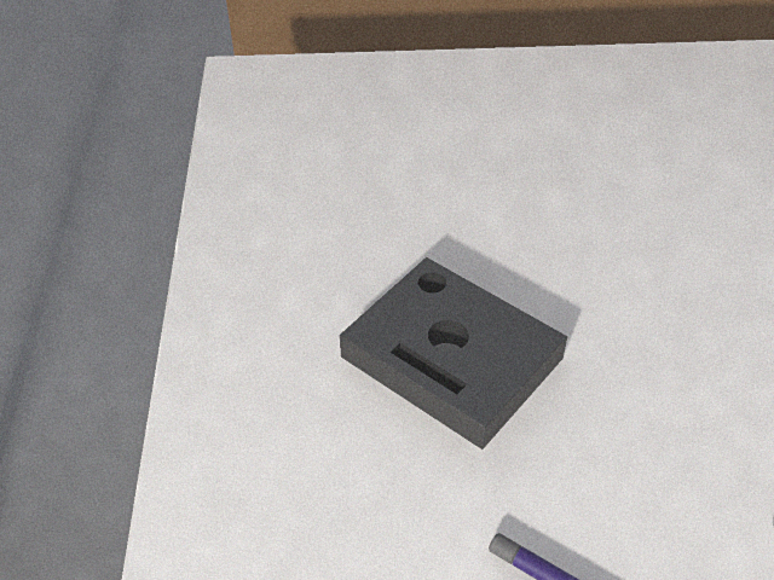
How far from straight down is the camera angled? approximately 43 deg
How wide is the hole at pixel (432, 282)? approximately 16 mm
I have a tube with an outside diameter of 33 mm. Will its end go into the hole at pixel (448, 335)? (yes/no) no
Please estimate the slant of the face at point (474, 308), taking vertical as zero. approximately 90 deg
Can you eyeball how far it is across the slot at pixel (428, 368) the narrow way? approximately 9 mm
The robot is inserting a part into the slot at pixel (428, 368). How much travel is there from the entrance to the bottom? approximately 13 mm
